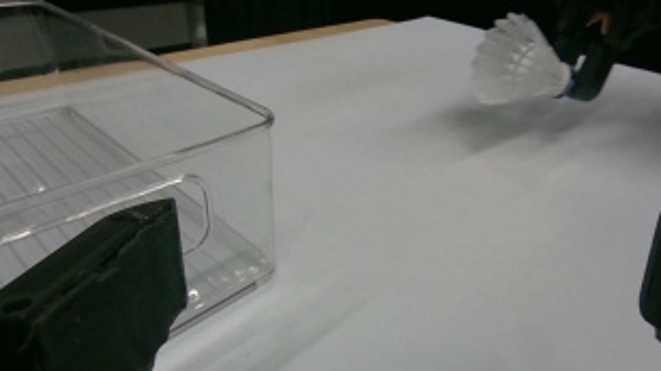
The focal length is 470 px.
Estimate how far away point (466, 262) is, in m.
0.24
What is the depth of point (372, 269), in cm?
22.7
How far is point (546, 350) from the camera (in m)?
0.19
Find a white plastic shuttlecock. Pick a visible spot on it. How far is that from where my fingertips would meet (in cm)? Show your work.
Where the fingertips would meet: pixel (409, 232), depth: about 11.4 cm
White plastic shuttlecock: pixel (518, 67), depth: about 33.2 cm
Forward = object depth - fingertip depth = 33.2 - 11.4 = 21.8 cm
Right of the fingertips: about 9.7 cm
Down from the fingertips: about -10.4 cm
Total distance = sqrt(forward^2 + right^2 + down^2) = sqrt(21.8^2 + 9.7^2 + (-10.4)^2) = 26.0 cm
